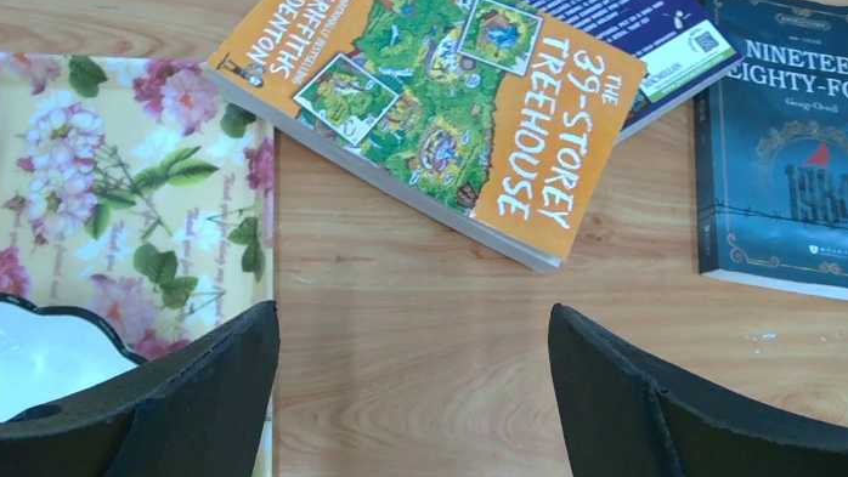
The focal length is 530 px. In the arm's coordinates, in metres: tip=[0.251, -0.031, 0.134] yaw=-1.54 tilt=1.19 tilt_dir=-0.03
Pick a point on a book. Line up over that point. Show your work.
Book: pixel (807, 119)
Going straight down, the gripper lands at: (376, 357)
Error right in the image ≈ 0.274 m
Error up in the image ≈ 0.155 m
Image right, in the arm's axes = (cos(yaw), sin(yaw)) = (cos(-1.54), sin(-1.54)) = (0.031, -1.000)
Image up, in the arm's axes = (-sin(yaw), cos(yaw)) = (1.000, 0.031)
Move = error right × image right + error up × image up = 0.274 × (0.031, -1.000) + 0.155 × (1.000, 0.031) = (0.163, -0.269) m
Goal = tip + move = (0.251, -0.031) + (0.163, -0.269) = (0.414, -0.300) m
Length of the move = √(0.163² + (-0.269)²) = 0.315 m
Lined up before the move (within 0.02 m)? 0.315 ≥ 0.02, so no
